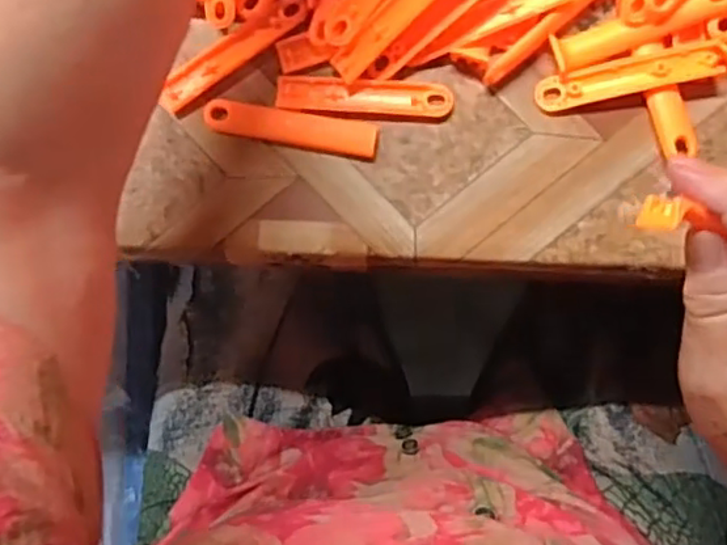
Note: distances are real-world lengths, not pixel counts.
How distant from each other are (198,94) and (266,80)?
3.1 centimetres

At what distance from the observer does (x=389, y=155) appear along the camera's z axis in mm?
338

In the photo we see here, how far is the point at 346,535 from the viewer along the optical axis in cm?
30.5

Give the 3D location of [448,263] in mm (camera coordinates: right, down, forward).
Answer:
(37, -4, 336)

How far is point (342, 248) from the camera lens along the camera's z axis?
337 mm

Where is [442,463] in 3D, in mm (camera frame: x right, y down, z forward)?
(46, 111, 444)

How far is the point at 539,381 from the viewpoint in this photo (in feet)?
1.627

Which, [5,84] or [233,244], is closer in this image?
[5,84]

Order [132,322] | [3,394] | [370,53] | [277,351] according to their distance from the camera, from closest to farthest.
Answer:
[3,394] < [370,53] < [277,351] < [132,322]

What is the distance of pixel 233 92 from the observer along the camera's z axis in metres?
0.342

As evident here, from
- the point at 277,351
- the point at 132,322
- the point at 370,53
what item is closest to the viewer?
the point at 370,53

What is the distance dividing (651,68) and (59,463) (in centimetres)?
27.3

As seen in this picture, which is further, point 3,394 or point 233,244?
point 233,244

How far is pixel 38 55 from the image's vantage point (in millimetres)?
198

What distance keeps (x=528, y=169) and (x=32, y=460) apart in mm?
233

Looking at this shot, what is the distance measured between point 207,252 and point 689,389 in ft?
0.675

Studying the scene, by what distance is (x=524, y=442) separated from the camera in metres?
0.486

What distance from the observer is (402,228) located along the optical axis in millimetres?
336

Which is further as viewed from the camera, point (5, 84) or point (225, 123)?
point (225, 123)

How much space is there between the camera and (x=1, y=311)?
19.4 cm

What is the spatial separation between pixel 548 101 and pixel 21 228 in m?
0.223

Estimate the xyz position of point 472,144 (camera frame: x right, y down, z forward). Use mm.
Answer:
(48, -56, 336)

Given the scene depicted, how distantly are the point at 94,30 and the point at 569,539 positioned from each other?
313 millimetres
